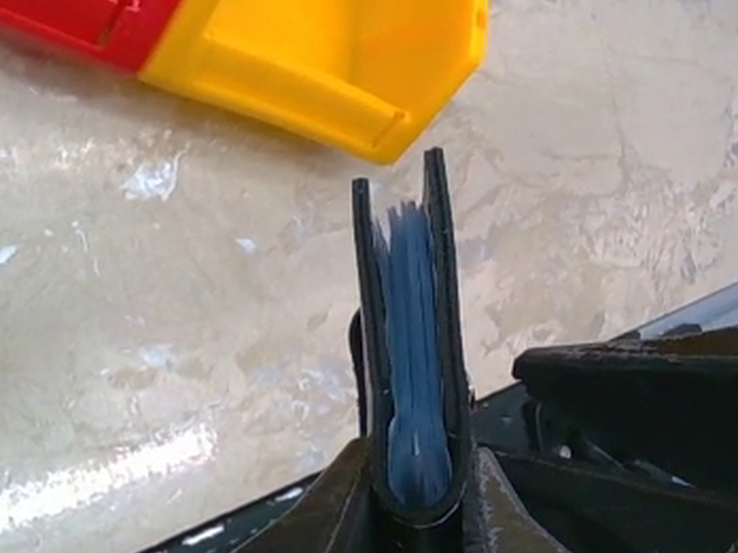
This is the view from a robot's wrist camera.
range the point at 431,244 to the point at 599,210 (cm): 41.6
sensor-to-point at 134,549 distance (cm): 32.6
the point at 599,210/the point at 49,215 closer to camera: point at 49,215
